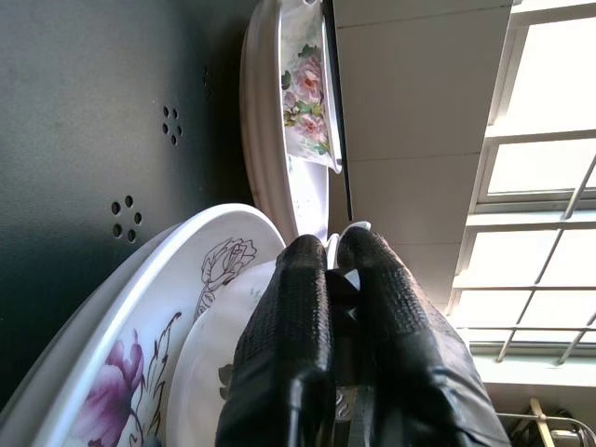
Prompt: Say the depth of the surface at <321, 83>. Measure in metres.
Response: 0.256

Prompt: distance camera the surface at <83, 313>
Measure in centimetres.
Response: 8.9

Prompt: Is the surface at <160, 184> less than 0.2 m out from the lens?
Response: yes

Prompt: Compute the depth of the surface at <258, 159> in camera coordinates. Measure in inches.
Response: 9.2

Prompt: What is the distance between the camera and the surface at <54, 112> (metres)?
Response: 0.107

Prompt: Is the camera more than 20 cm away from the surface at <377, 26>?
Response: yes

